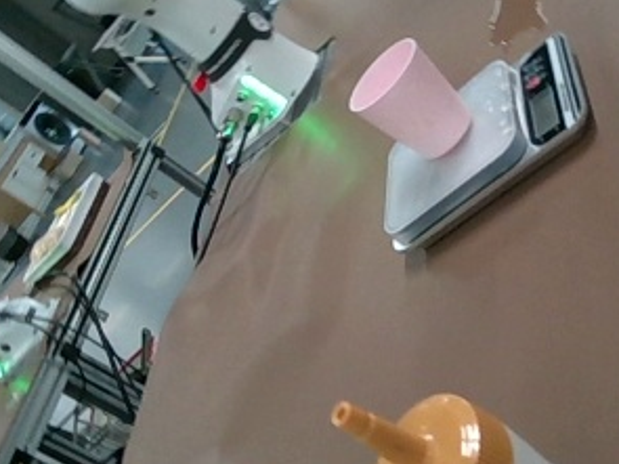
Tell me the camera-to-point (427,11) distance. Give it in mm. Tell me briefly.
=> Point (427,11) sits about 1056 mm away.
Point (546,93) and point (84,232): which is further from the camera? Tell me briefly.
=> point (84,232)
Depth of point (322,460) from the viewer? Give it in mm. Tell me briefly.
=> Estimated at 643 mm.
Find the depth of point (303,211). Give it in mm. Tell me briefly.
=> 985 mm from the camera.
